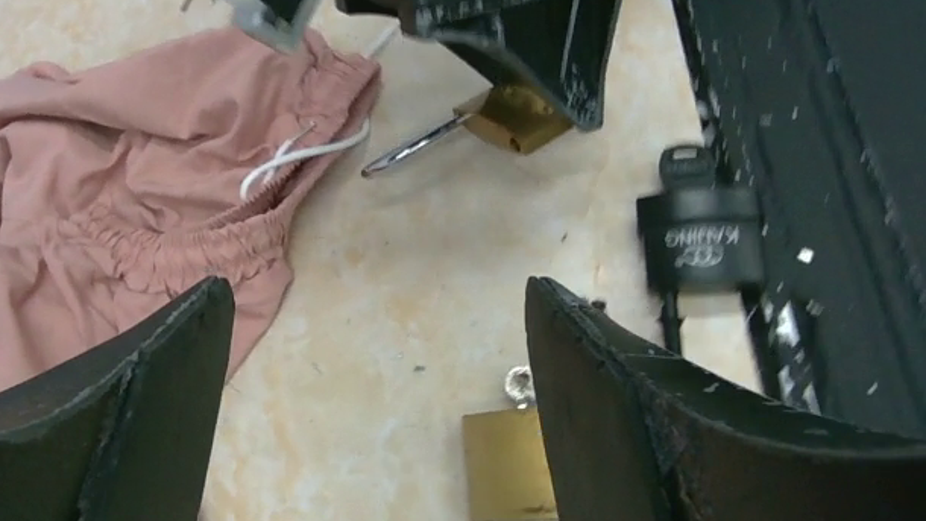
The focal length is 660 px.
Query: How far ahead of the fingertips is the brass padlock at (507, 473), measured along the gripper's pointing direction, in m?
Result: 0.022 metres.
Query: If I wanted my jaws lined up with the brass padlock at (507, 473), how far would I slide sideways, in m?
Result: Right by 0.060 metres.
